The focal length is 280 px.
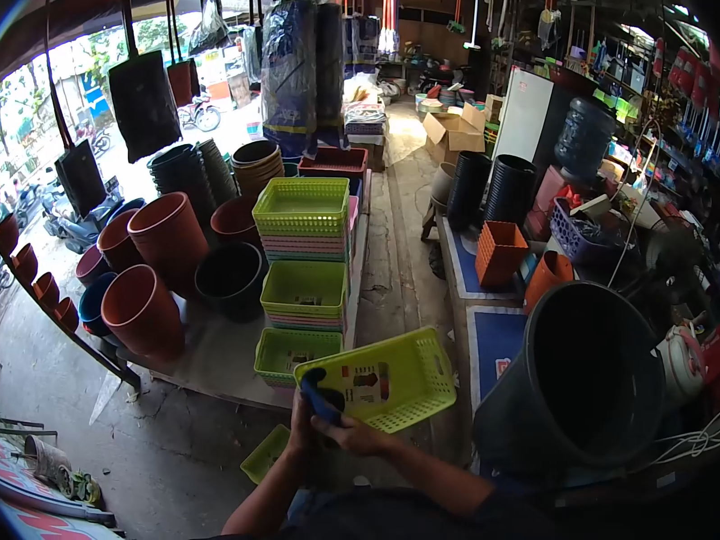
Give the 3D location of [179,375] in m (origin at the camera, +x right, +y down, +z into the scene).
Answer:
(-0.783, 0.457, 0.954)

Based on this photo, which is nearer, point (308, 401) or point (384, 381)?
point (308, 401)

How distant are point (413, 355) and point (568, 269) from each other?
0.871 m

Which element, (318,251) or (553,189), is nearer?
(318,251)

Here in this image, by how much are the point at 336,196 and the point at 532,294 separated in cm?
92.1

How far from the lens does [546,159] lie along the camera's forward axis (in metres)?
1.139

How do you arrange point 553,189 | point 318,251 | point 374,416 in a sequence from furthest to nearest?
point 553,189 → point 318,251 → point 374,416

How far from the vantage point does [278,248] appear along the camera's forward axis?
0.898 m

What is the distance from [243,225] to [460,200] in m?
1.166

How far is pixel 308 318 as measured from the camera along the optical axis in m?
0.853

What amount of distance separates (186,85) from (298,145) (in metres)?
1.268

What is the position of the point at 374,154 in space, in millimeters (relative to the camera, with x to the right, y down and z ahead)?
(151, -1174, 2647)

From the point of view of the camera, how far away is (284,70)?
37.3 centimetres

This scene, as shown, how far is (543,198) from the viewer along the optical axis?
1.252 meters

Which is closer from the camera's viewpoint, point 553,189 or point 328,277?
point 328,277

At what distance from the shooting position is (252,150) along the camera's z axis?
4.318ft

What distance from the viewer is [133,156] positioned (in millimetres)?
507

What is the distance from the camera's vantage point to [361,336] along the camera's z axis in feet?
4.983

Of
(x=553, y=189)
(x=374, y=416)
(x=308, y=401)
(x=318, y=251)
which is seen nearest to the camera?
(x=308, y=401)

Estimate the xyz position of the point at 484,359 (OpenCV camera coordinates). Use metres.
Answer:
(0.535, 0.381, 1.058)

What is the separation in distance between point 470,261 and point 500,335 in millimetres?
439

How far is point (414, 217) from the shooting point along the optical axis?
2378 mm

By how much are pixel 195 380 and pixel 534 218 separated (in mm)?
1908
